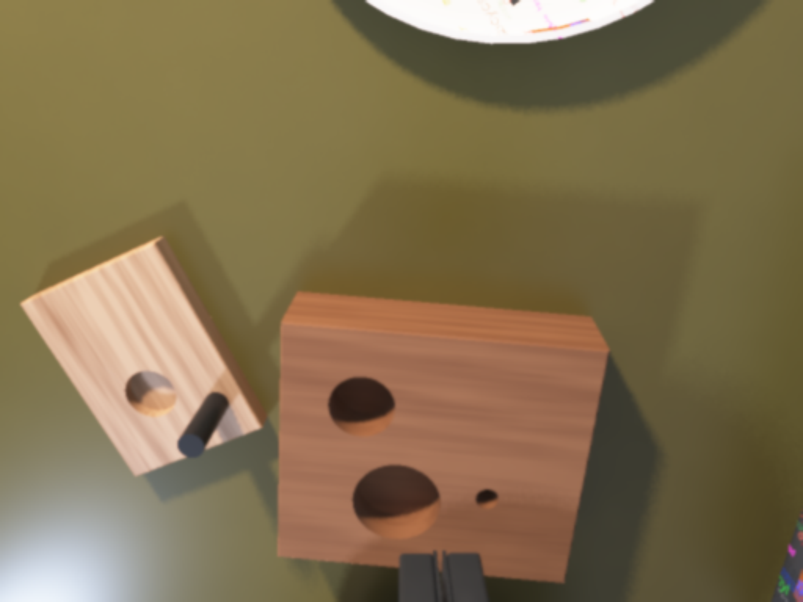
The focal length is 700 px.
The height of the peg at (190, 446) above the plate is 0.027 metres.
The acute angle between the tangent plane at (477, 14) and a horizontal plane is 27°.
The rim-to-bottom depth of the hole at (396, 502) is 0.012 metres.
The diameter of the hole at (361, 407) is 0.021 metres.
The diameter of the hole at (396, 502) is 0.028 metres.
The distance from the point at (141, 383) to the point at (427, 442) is 0.101 metres.
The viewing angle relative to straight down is 21°.
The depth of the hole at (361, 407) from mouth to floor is 0.015 metres.
